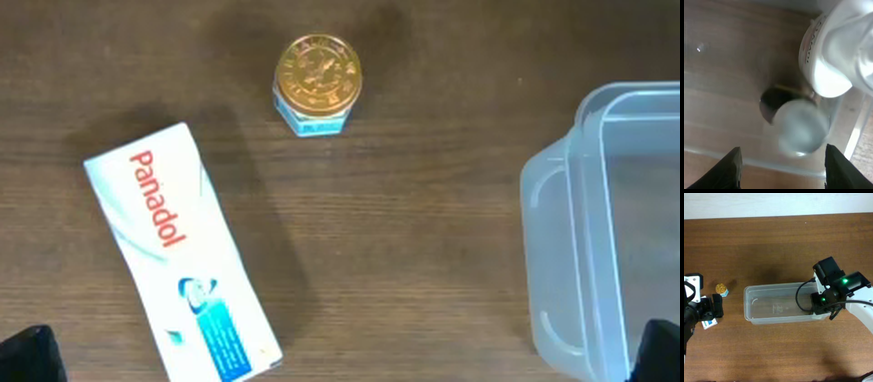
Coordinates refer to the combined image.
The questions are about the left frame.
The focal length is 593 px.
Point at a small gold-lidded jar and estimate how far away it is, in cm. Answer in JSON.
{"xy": [318, 83], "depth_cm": 27.1}
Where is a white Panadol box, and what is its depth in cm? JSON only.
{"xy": [180, 264], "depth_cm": 26.5}
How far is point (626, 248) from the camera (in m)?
0.320
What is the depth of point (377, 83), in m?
0.328
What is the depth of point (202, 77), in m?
0.319
